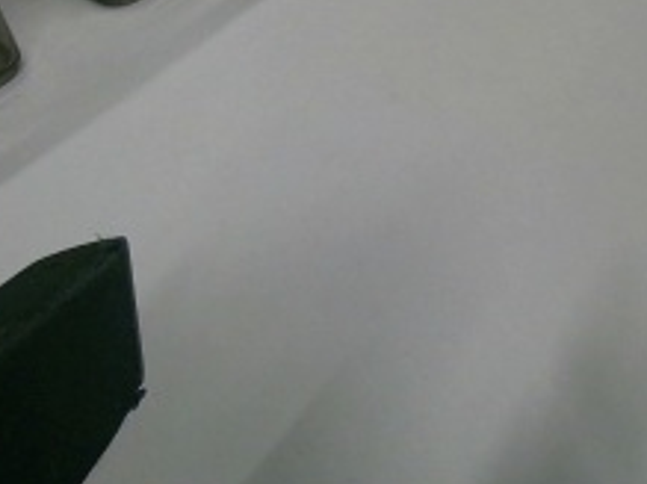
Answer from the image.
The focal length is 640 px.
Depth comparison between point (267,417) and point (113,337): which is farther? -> point (267,417)
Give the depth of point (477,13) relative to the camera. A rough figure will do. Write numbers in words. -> twenty-one centimetres
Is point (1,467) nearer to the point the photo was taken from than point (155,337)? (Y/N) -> Y
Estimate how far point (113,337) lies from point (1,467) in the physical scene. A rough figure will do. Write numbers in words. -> two centimetres
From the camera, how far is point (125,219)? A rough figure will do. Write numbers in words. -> sixteen centimetres
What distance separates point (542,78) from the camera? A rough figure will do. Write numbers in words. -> nineteen centimetres
